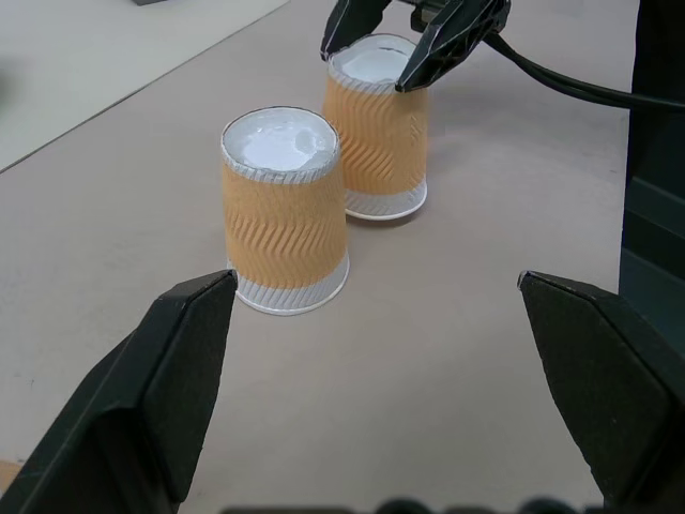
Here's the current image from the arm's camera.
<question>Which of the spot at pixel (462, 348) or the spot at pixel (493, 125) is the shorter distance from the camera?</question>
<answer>The spot at pixel (462, 348).</answer>
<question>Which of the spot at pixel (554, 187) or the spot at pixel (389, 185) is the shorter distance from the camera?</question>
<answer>The spot at pixel (389, 185).</answer>
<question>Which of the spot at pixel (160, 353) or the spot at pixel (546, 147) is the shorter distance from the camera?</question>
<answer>The spot at pixel (160, 353).</answer>
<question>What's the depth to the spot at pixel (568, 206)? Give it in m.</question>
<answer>Approx. 0.300m.</answer>
